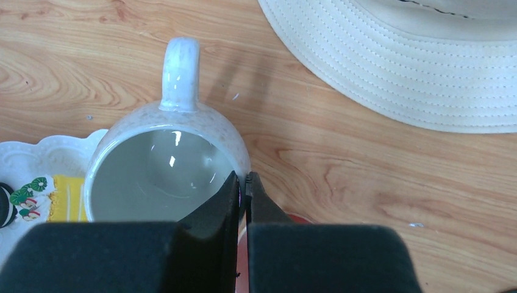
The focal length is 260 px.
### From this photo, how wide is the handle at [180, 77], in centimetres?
1.6 centimetres.

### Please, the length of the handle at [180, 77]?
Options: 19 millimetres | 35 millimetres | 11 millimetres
35 millimetres

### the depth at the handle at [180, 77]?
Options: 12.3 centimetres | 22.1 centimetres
12.3 centimetres

